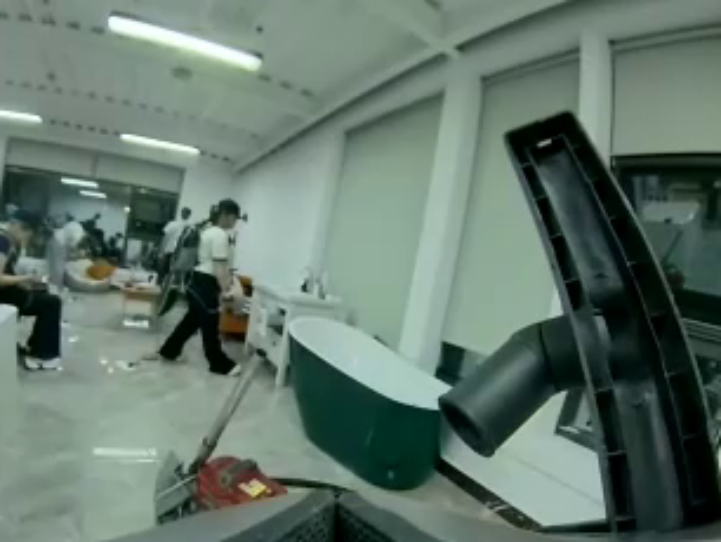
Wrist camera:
how wide is the green bathtub, more than 0.43 m? True or false? -> True
In this picture, how far from the camera is the green bathtub? -> 1.733 m
Work out how far the black nozzle is from the camera's viewpoint. -> 0.149 m
